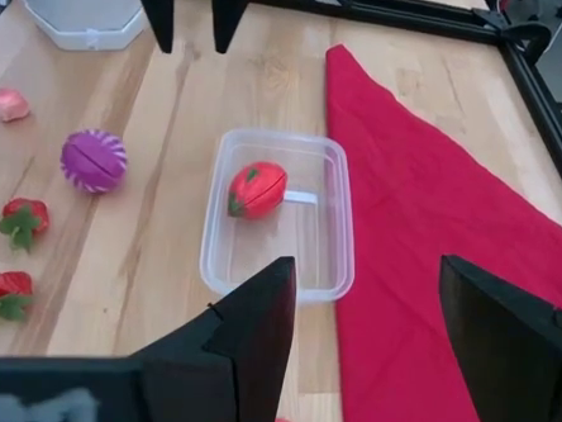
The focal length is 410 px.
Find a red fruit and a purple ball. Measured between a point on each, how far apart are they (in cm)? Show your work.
Red fruit: at (258, 181), depth ≈ 36.9 cm
Purple ball: at (93, 151), depth ≈ 35.8 cm
Offset in the image plane ≈ 14.8 cm
Depth offset = 36.9 - 35.8 = 1.1 cm
Total distance = √(offset in the image plane² + depth offset²) = √(14.8² + 1.1²) = 14.8 cm
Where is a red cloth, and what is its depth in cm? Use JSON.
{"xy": [436, 208], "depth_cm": 45.4}
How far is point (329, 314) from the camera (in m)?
0.359
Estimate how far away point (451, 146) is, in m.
0.518
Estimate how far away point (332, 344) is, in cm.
34.4
